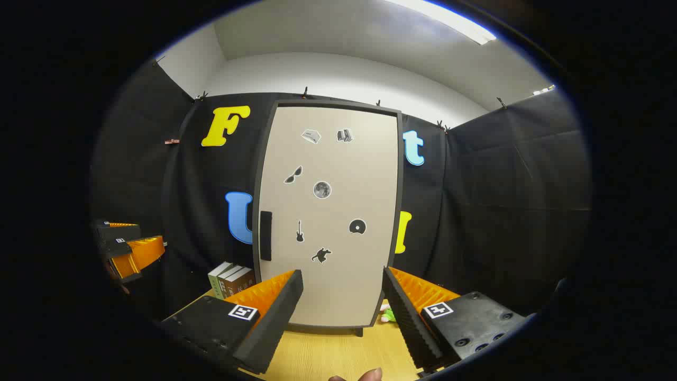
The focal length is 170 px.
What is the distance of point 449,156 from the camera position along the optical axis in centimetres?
110.9

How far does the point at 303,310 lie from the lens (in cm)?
40.4

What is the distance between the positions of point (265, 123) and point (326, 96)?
1.650 ft

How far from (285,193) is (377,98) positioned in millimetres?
1168

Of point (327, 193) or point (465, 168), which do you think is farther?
point (465, 168)

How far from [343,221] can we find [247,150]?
74.6 cm

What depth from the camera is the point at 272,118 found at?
1.388ft

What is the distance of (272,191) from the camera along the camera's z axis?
0.411 metres

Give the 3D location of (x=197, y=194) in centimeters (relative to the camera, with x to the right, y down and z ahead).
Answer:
(-81.0, 0.0, 72.8)

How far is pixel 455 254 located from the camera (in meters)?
0.893

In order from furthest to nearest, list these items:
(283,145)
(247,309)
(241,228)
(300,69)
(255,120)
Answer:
(300,69) > (255,120) > (241,228) > (283,145) > (247,309)

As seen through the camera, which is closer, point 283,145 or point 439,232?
point 283,145

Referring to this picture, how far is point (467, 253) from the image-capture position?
78.4 centimetres

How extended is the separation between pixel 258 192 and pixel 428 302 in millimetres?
434

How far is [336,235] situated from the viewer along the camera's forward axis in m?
0.416

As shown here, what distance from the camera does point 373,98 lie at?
109.6 centimetres

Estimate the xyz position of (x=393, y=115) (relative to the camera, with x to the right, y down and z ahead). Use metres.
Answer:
(0.171, -0.280, 0.457)
